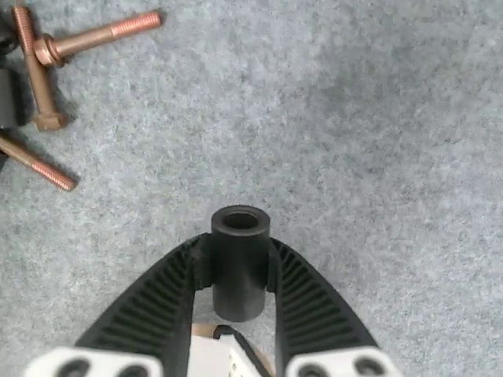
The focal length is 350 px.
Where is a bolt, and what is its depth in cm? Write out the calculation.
Location: (51, 50)
Opposite edges: (36, 54), (156, 28)
Apparent span = sqrt((156 - 36)^2 + (54 - 28)^2) = 123 px
Physical span ≈ 7.1 cm
Distance = focal length * physical span / apparent span = 350 * 7.1 / 123 = 20.2 cm
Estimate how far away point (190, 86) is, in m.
0.230
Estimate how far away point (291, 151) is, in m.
0.243
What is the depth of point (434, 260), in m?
0.267
